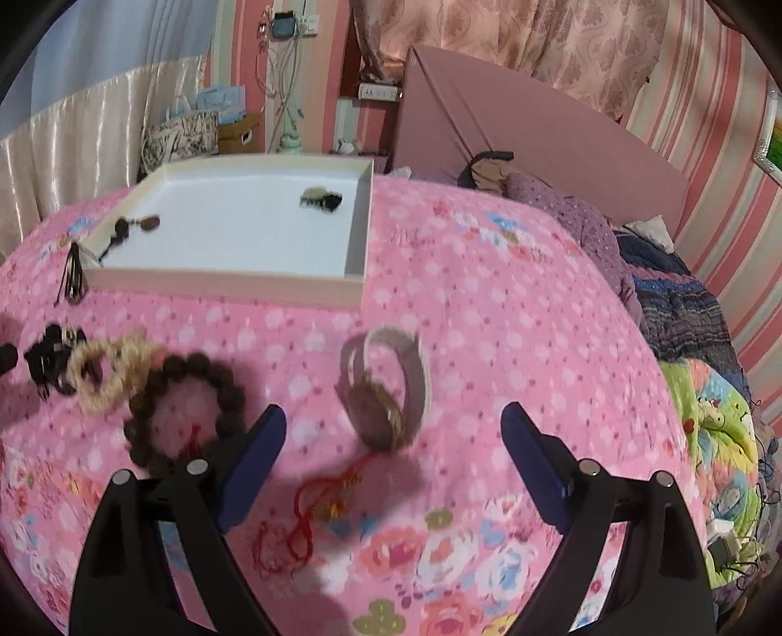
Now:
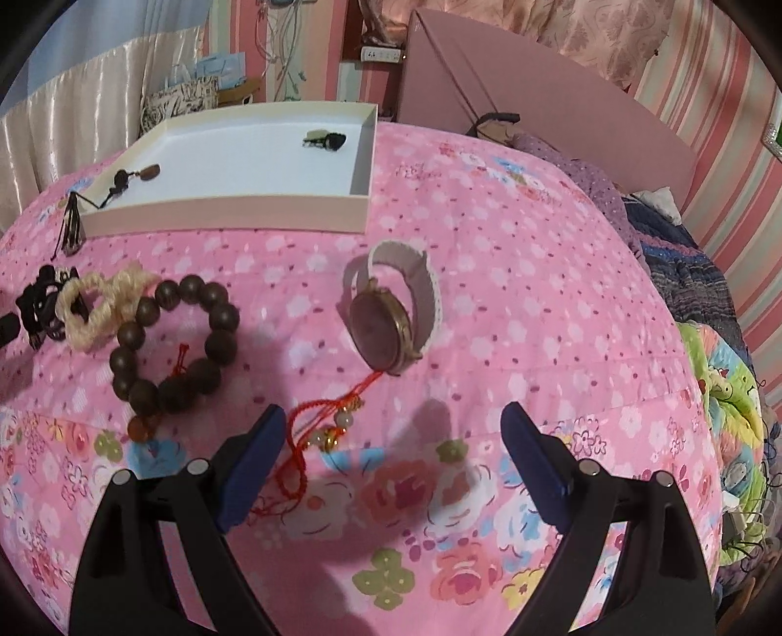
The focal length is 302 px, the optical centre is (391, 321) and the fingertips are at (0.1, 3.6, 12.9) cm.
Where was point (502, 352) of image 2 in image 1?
[487, 428]
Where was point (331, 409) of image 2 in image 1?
[332, 485]
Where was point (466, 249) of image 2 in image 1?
[456, 324]
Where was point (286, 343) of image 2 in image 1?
[289, 423]
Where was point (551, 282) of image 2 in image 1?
[537, 353]
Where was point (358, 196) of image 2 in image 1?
[353, 279]
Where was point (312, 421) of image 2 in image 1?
[316, 496]
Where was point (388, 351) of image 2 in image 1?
[382, 436]
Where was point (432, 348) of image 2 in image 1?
[422, 428]
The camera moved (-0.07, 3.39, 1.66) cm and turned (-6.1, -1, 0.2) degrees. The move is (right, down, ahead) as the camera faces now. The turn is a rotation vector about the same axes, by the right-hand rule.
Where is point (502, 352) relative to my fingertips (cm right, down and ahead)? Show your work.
Same point in image 1: (487, 428)
Lens distortion: too large to triangulate
Estimated depth: about 18.4 cm
Right of the camera: about 7.1 cm
Down from the camera: about 2.0 cm
From the fingertips = (right, down, depth) - fingertips = (7.1, 2.0, 18.4) - (0.1, 3.6, 12.9) = (7.0, -1.6, 5.5) cm
Between the fingers? no
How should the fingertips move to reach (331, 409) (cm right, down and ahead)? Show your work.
Same point in image 1: (332, 485)
Lens distortion: too large to triangulate
Estimated depth: about 15.2 cm
Right of the camera: about -3.2 cm
Down from the camera: about 4.7 cm
From the fingertips = (right, down, depth) - fingertips = (-3.2, 4.7, 15.2) - (0.1, 3.6, 12.9) = (-3.3, 1.1, 2.3) cm
Between the fingers? no
